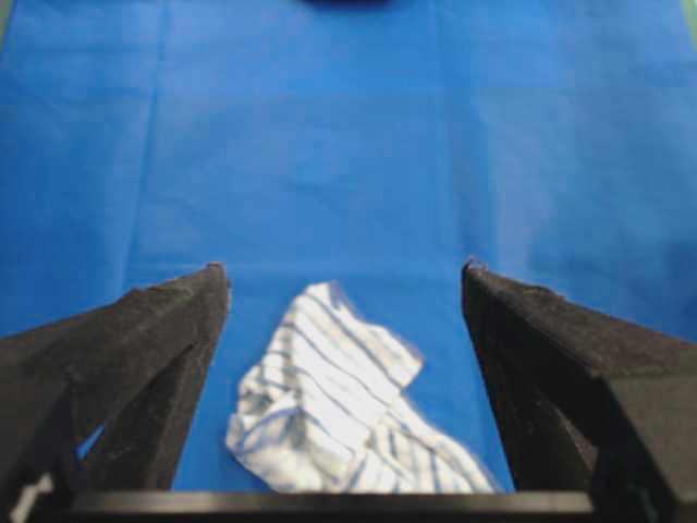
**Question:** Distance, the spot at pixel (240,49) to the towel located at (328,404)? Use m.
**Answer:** Around 0.368 meters.

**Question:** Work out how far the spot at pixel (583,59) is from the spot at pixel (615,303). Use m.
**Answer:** Around 0.260 meters.

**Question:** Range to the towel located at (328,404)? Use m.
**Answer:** Around 0.498 meters.

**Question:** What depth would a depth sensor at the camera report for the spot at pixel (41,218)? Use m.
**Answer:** Around 0.593 meters.

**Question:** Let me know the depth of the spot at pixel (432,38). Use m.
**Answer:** Around 0.678 meters.

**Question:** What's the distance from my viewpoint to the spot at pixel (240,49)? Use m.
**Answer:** Around 0.678 meters.

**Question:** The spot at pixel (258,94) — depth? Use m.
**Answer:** Around 0.653 meters.

